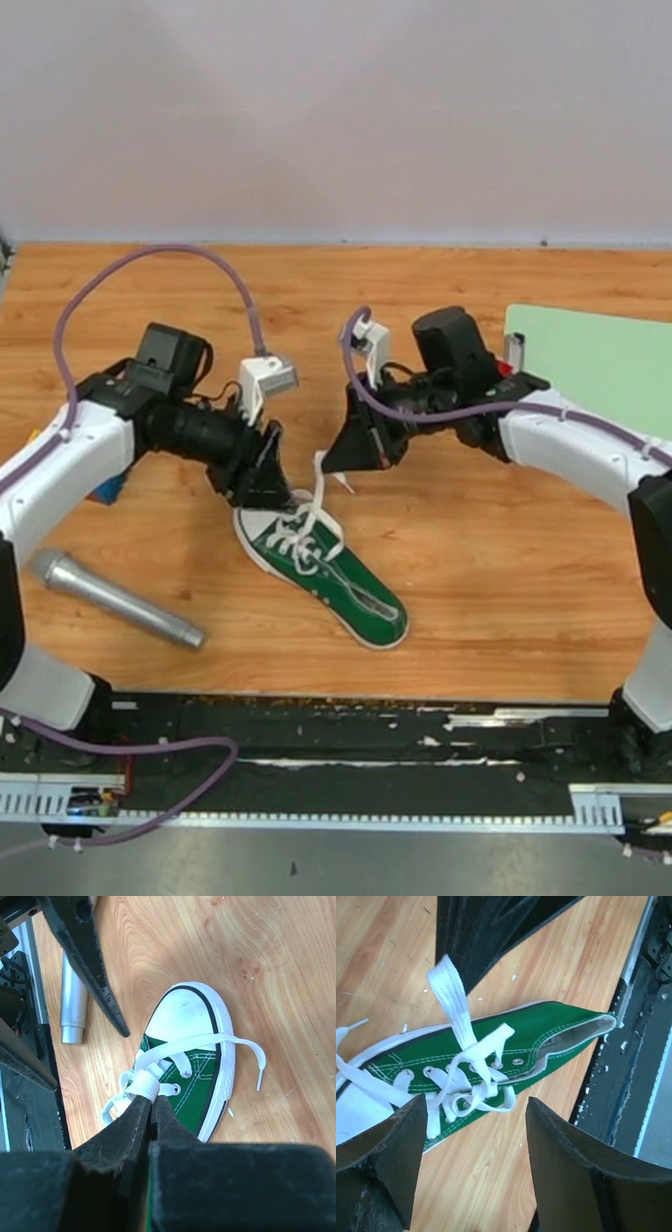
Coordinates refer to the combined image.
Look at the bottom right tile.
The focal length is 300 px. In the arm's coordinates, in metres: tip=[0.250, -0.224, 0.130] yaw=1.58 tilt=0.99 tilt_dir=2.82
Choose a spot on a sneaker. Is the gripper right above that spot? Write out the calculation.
Sneaker: at (549, 1026)
Spot straight below the gripper: (413, 1089)
Error right in the image ≈ 0.110 m
Error up in the image ≈ 0.057 m
Image right, in the arm's axes = (cos(yaw), sin(yaw)) = (cos(1.58), sin(1.58)) = (-0.009, 1.000)
Image up, in the arm's axes = (-sin(yaw), cos(yaw)) = (-1.000, -0.009)
Move = error right * image right + error up * image up = 0.110 * (-0.009, 1.000) + 0.057 * (-1.000, -0.009) = (-0.058, 0.109) m
Target = tip + move = (0.250, -0.224) + (-0.058, 0.109) = (0.192, -0.115) m
Distance to move = sqrt((-0.058)^2 + 0.109^2) = 0.123 m
Lined up (within 0.02 m)? 0.123 >= 0.02, so no
